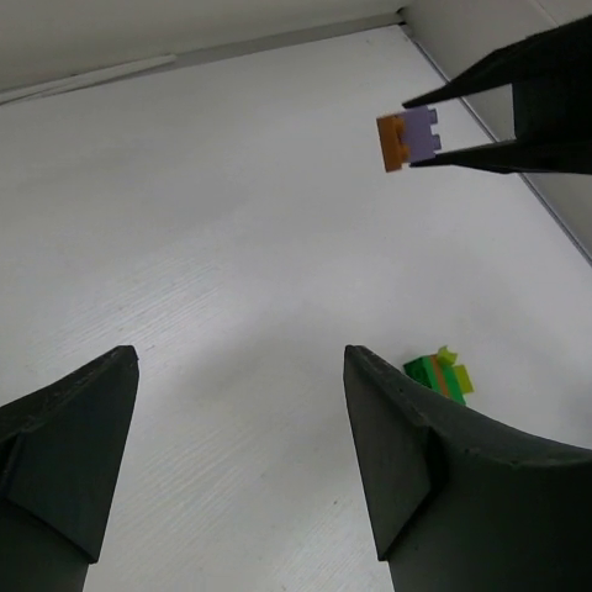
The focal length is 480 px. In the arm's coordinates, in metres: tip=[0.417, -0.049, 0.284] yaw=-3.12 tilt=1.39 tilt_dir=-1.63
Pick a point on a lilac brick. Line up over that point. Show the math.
Lilac brick: at (423, 142)
Where the gripper would land: (114, 474)
Gap right in the picture ≈ 0.137 m
Gap up in the picture ≈ 0.175 m
Picture right, in the arm's axes = (cos(yaw), sin(yaw)) = (cos(-3.12), sin(-3.12)) = (-1.000, -0.022)
Picture up, in the arm's axes = (-sin(yaw), cos(yaw)) = (0.022, -1.000)
Move = gap right * picture right + gap up * picture up = 0.137 * (-1.000, -0.022) + 0.175 * (0.022, -1.000) = (-0.133, -0.178) m
Target = tip + move = (0.417, -0.049) + (-0.133, -0.178) = (0.284, -0.227) m
Length of the move = sqrt((-0.133)^2 + (-0.178)^2) = 0.222 m
Lined up already (within 0.02 m)? 0.222 >= 0.02, so no
